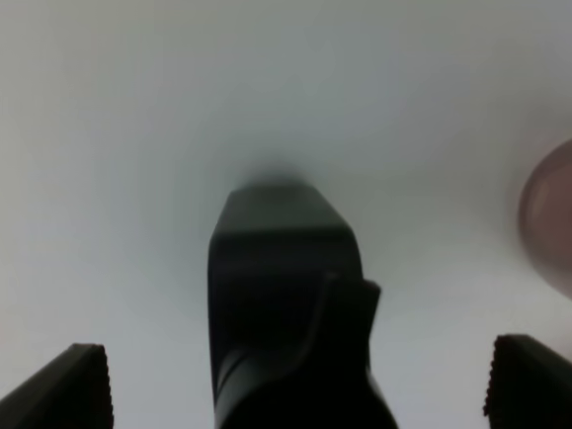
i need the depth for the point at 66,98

0.214 m

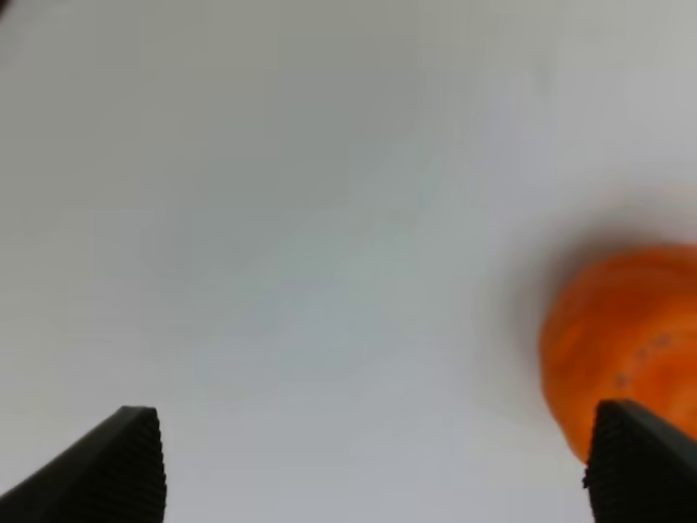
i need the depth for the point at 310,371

0.236 m

